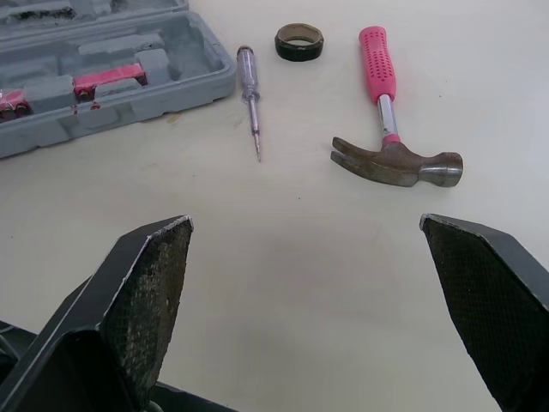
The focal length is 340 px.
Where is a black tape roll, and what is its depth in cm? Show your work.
Pixel: (302, 32)
Endpoints: (275, 42), (323, 42)
Size in pixels = 323 - 275 = 48 px
Real size: about 3.9 cm
Distance from the camera = focal length * real size / size in pixels = 340 * 3.9 / 48 = 27.6 cm
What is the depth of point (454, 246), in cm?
8.4
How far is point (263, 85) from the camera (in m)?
0.256
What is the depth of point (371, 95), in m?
0.237
